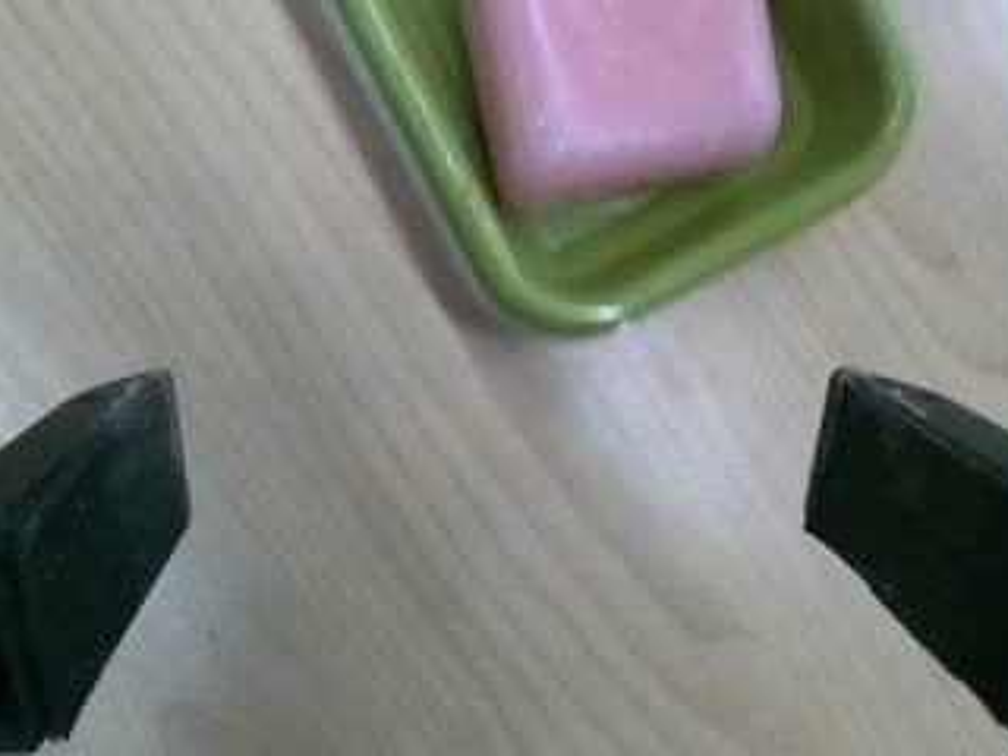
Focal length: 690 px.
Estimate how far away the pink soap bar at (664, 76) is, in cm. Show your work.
Actual size ≈ 5.4 cm
Endpoints: (482, 106), (774, 58)
Apparent size = √((774 - 482)² + (106 - 58)²) = 296 px
Depth = focal length · actual size / apparent size = 690 · 5.4 / 296 = 12.6 cm
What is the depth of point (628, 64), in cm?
12.0
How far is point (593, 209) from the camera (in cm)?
14.1
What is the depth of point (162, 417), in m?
0.085
